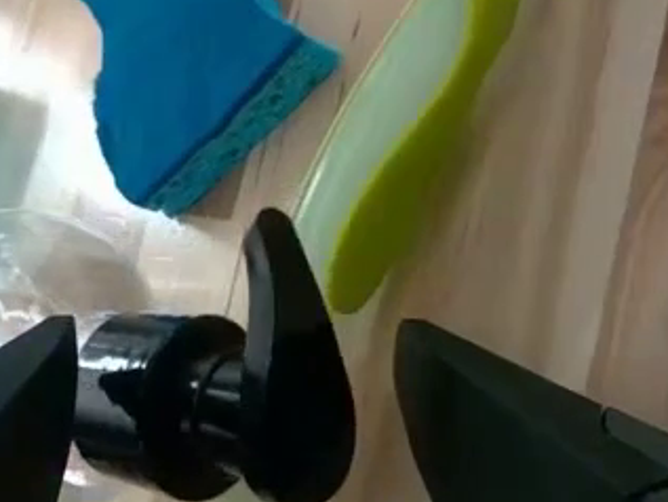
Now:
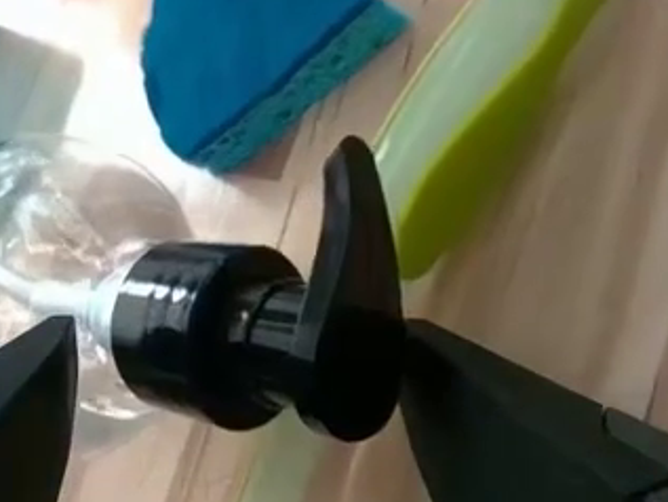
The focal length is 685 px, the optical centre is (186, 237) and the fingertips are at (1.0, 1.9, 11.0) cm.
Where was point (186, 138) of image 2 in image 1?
[137, 184]
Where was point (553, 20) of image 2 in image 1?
[459, 56]
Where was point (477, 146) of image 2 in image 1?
[399, 182]
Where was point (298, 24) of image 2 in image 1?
[234, 69]
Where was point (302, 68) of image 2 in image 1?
[241, 110]
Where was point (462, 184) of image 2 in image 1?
[389, 219]
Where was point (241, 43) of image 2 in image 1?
[184, 88]
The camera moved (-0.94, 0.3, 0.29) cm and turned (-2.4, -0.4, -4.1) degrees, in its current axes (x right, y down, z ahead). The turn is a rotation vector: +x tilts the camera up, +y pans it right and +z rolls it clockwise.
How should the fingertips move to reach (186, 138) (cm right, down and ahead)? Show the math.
In image 1: (137, 184)
Lens distortion: small
Without the rotation = (137, 184) rotated by (2.4, 0.4, 4.1) degrees = (147, 152)
Shift in x = 147 − 186 = -39 px
Pixels from centre = 147 − 186 = -39 px
Depth = (focal length × move right − pixels from centre × move ahead) ÷ shift = (685 × (-0.94) − (-39) × 0.29) ÷ (-39) = (-643.9 − (-11.31)) ÷ (-39) = -632.59 ÷ (-39) = 16.2 cm
Right of the camera = (x − centre x) × depth ÷ focal length = (186 − 186) × 16.2 ÷ 685 = 0.0 cm
Down from the camera = (y − centre y) × depth ÷ focal length = (138 − 237) × 16.2 ÷ 685 = -2.3 cm
From the fingertips = (right, down, depth) − fingertips = (0.0, -2.3, 16.2) − (1.0, 1.9, 11.0) = (-1.0, -4.2, 5.2) cm
Is that point where the fingertips would close? no
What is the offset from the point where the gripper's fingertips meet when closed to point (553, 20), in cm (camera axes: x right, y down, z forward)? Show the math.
In image 1: (459, 56)
Lens distortion: small
Without the rotation = (459, 56) rotated by (2.4, 0.4, 4.1) degrees = (481, 45)
Shift in x = 481 − 553 = -72 px
Pixels from centre = 481 − 186 = 295 px
Depth = (focal length × move right − pixels from centre × move ahead) ÷ shift = (685 × (-0.94) − 295 × 0.29) ÷ (-72) = (-643.9 − 85.55) ÷ (-72) = -729.45 ÷ (-72) = 10.1 cm
Right of the camera = (x − centre x) × depth ÷ focal length = (553 − 186) × 10.1 ÷ 685 = 5.4 cm
Down from the camera = (y − centre y) × depth ÷ focal length = (20 − 237) × 10.1 ÷ 685 = -3.2 cm
From the fingertips = (right, down, depth) − fingertips = (5.4, -3.2, 10.1) − (1.0, 1.9, 11.0) = (4.4, -5.1, -0.9) cm
Is that point where the fingertips would close? no
